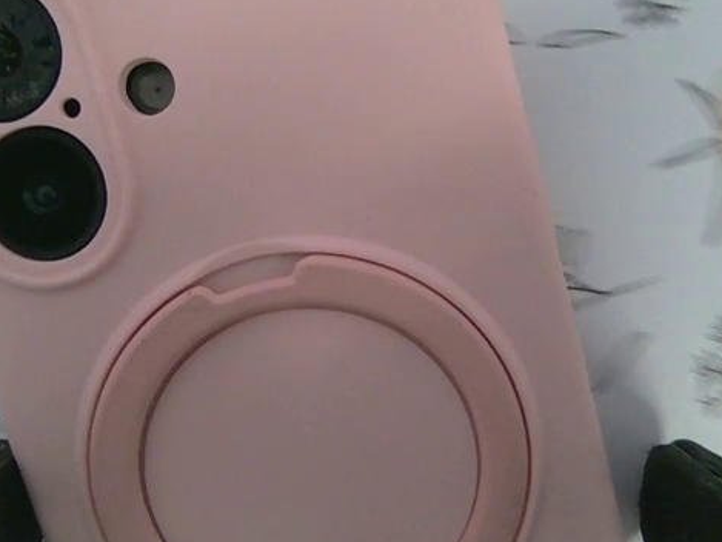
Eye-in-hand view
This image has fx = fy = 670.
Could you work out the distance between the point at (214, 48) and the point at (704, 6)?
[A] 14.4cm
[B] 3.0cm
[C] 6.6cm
C
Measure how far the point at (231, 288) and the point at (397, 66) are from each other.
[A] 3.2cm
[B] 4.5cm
A
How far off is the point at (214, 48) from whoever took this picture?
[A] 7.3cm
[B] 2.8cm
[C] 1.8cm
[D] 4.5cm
A
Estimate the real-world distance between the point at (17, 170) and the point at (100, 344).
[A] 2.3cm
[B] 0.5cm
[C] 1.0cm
A
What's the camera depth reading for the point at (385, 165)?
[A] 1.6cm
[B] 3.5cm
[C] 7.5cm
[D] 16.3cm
C
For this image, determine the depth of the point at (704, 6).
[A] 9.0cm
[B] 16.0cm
A
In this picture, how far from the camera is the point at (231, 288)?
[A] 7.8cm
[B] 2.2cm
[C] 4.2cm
A
